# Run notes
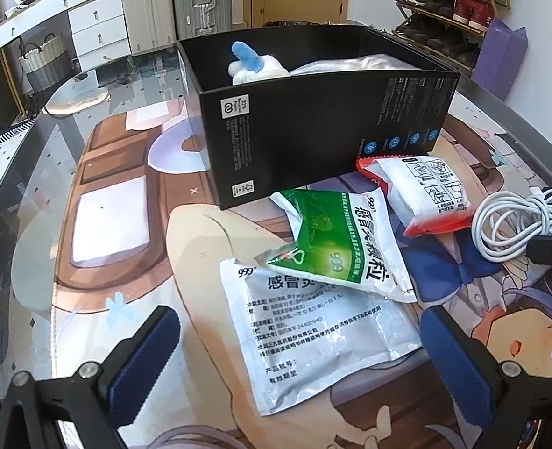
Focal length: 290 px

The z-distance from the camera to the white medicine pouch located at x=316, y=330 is 0.114 metres.
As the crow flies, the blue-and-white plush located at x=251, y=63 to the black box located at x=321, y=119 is 0.096 metres.
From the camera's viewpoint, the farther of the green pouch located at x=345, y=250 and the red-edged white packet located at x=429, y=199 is the red-edged white packet.
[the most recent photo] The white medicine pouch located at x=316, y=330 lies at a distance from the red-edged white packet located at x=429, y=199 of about 0.092 metres.
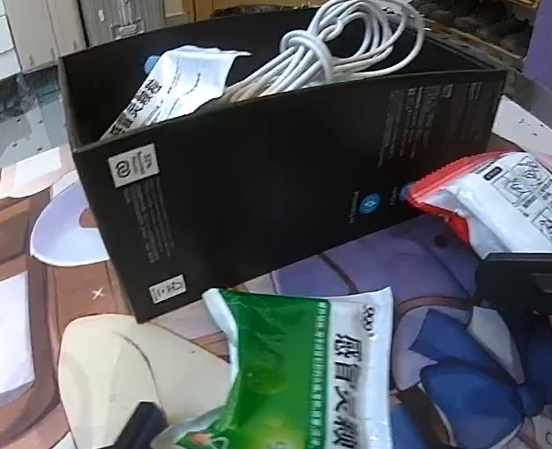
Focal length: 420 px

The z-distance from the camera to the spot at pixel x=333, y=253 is 0.173 metres.
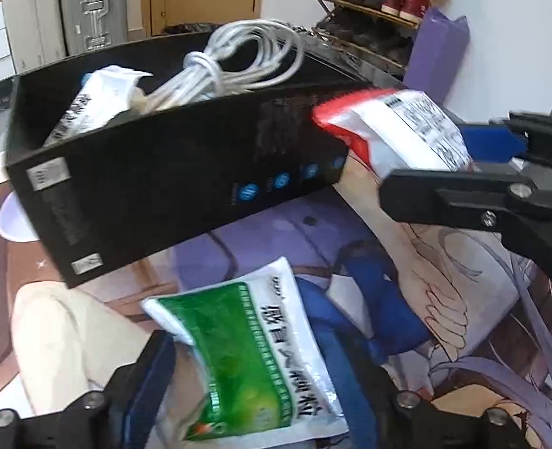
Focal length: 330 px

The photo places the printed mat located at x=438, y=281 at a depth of 0.167 metres.
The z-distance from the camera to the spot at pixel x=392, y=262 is 0.172 metres.
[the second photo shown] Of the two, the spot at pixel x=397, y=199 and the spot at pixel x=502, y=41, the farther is the spot at pixel x=502, y=41.
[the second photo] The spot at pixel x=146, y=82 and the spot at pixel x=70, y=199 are 0.079 metres apart.
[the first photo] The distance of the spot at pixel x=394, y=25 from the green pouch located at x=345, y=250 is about 2.291 metres.
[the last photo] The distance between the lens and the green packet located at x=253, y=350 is 0.109 metres.
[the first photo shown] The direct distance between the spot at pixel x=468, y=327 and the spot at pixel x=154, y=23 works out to 1.893 metres.
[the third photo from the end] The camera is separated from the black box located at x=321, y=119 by 0.143 metres.
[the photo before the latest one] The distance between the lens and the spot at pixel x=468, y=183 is 0.141 metres.
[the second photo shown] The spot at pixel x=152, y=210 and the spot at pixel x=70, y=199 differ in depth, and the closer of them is the spot at pixel x=152, y=210.
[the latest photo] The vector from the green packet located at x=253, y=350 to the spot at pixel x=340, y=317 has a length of 0.051 metres.
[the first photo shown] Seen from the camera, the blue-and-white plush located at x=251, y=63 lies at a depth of 0.195 metres.
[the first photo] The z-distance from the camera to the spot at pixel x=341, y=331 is 0.114 metres.
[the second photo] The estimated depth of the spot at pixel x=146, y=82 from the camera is 0.178 metres.
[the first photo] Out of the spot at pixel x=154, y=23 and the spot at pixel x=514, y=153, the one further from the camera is the spot at pixel x=154, y=23.
